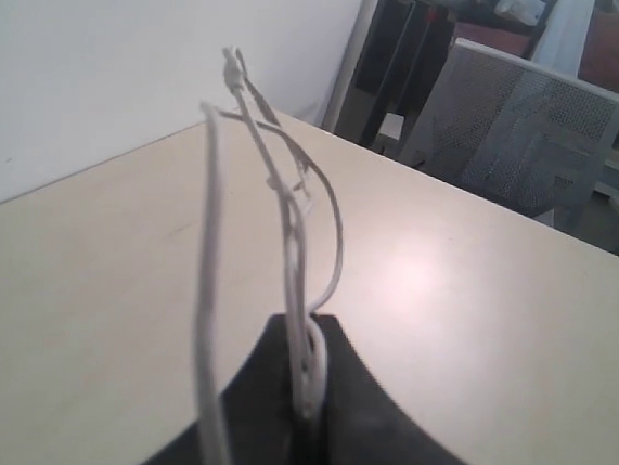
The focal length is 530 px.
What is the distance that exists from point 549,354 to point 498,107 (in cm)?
103.6

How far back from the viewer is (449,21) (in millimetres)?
2292

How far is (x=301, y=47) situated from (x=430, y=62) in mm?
1471

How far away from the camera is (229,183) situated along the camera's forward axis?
0.684 m

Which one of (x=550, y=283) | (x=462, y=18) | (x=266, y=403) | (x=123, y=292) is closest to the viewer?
(x=266, y=403)

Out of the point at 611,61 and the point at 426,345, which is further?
the point at 611,61

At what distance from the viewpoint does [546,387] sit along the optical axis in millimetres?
526

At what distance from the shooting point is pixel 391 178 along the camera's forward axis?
2.829 feet

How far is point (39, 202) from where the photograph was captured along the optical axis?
0.535 meters

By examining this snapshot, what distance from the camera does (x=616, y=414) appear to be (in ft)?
1.713

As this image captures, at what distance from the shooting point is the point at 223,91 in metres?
0.828

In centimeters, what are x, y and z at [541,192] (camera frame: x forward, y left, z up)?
(153.6, -66.0, 11.5)

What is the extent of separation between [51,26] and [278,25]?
0.526 m

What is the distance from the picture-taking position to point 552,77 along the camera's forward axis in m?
1.407

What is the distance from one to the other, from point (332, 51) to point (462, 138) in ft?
1.497

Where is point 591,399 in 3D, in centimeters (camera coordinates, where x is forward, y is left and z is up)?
(53.0, -27.1, -16.0)

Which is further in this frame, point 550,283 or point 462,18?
point 462,18

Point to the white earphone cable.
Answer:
(208,300)
